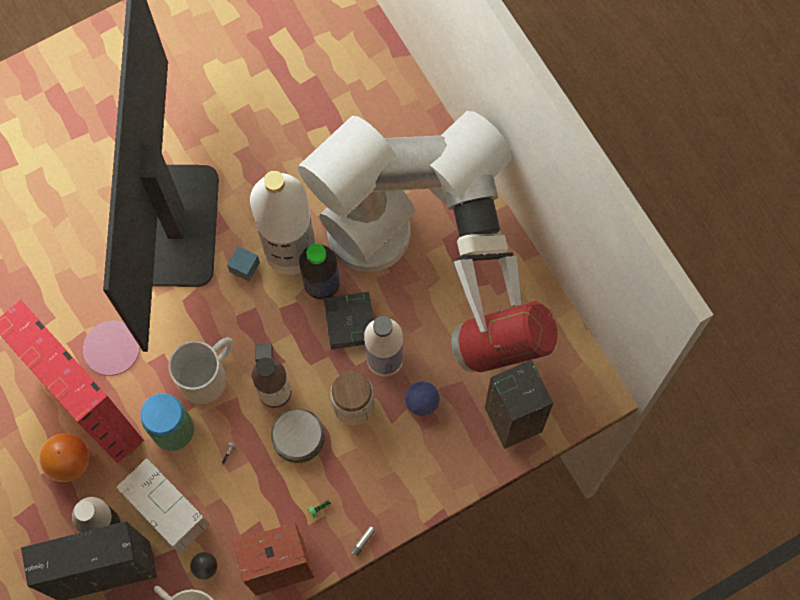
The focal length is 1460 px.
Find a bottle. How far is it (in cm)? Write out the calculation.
Position in the image: (319, 271)
Edge pixels: (302, 275), (337, 268)
Apparent size = √((337 - 302)² + (275 - 268)²) = 36 px
True size ≈ 5.8 cm
Depth = focal length · true size / apparent size = 1460 · 5.8 / 36 = 235.2 cm
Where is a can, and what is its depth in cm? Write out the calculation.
Position in the image: (297, 435)
Edge pixels: (298, 408), (298, 462)
Apparent size = 462 - 408 = 54 px
True size ≈ 8.7 cm
Depth = focal length · true size / apparent size = 1460 · 8.7 / 54 = 235.2 cm
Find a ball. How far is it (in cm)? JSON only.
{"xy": [203, 565], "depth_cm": 227.3}
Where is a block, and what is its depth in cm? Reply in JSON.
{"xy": [263, 351], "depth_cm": 239.4}
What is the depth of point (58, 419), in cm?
239.0
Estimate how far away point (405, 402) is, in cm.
236.1
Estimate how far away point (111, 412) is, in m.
2.159
